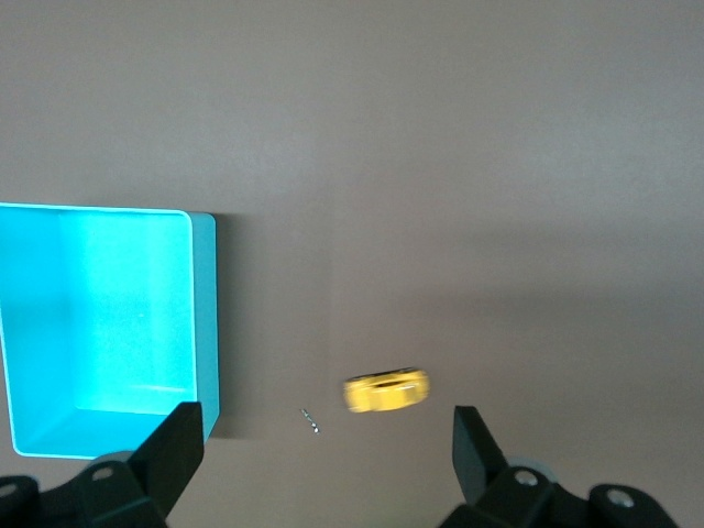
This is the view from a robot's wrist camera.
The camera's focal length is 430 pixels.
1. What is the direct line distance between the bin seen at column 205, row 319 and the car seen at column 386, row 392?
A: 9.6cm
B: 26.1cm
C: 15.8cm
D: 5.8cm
B
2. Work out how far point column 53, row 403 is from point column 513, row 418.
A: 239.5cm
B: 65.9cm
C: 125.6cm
B
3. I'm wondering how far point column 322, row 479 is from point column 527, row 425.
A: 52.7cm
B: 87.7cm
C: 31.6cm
C
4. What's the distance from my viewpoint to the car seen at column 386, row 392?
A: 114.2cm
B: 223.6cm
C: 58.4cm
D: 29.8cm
C
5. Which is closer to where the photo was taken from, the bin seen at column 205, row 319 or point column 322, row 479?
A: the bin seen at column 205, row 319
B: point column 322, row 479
A
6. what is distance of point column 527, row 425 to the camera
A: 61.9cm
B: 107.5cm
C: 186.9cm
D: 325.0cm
A
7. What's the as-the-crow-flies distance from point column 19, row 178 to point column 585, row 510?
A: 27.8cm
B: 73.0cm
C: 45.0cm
B
